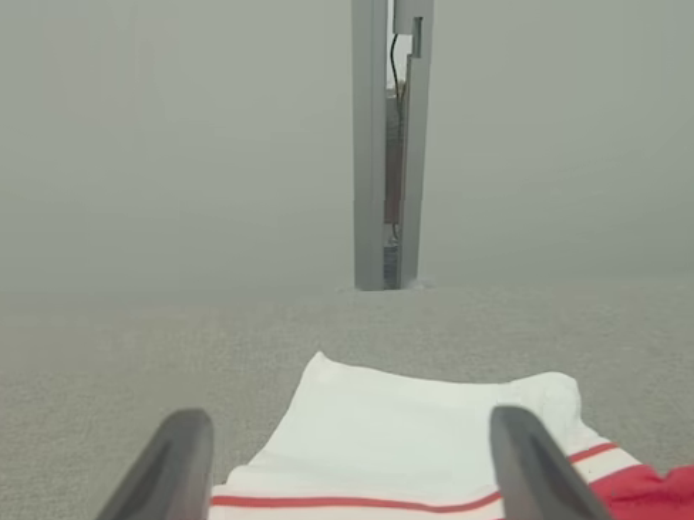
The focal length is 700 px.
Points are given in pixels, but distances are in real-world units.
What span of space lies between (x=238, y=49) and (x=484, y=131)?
0.24 m

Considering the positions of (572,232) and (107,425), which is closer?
(107,425)

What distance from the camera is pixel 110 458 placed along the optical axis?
273mm

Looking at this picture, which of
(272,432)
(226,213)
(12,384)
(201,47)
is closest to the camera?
(272,432)

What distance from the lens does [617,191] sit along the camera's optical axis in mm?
729

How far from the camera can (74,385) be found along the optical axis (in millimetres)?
331

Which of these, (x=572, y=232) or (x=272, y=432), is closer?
(x=272, y=432)

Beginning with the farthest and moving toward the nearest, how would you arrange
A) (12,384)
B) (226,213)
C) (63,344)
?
(226,213), (63,344), (12,384)

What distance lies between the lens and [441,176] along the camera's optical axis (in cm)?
71.2

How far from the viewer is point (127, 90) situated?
64.7cm

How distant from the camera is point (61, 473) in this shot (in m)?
0.27

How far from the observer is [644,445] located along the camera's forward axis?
27.1 cm

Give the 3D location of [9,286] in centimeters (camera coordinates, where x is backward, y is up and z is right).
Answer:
(-70.4, -2.7, -33.7)

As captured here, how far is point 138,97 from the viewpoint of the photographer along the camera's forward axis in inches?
25.56

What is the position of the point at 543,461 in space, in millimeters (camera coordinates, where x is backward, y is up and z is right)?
(-85, -25, 25)

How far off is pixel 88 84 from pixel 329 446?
1.594 feet

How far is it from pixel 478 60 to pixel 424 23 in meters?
0.06

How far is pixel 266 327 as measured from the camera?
0.39 m

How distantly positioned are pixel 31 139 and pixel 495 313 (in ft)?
1.54

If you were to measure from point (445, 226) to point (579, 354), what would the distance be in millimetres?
397

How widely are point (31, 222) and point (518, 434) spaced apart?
67.5 centimetres

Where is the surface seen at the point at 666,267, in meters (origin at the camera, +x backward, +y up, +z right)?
(-0.765, -0.009, 0.349)

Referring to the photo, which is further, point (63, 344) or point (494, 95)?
point (494, 95)
